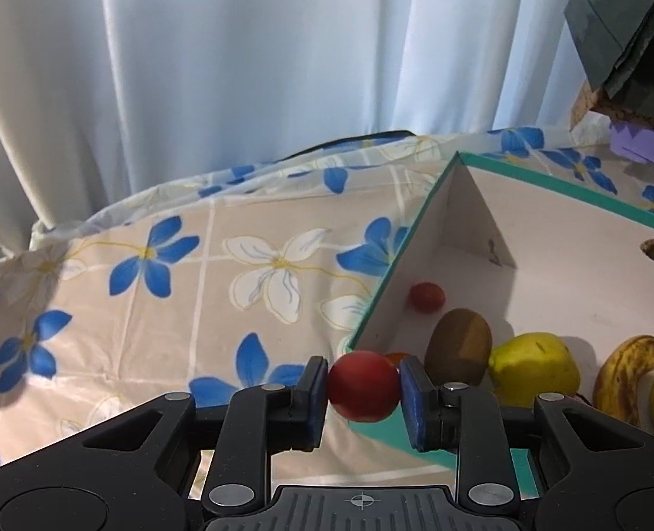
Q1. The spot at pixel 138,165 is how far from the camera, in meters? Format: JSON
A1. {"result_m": 0.488}

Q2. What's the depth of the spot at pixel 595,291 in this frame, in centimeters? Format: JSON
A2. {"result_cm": 35.4}

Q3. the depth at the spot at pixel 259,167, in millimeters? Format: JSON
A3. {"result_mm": 522}

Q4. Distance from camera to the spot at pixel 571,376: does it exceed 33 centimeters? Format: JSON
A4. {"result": false}

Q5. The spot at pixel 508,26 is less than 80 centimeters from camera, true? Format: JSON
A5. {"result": true}

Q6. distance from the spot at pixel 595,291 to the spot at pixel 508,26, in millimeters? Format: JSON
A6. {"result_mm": 345}

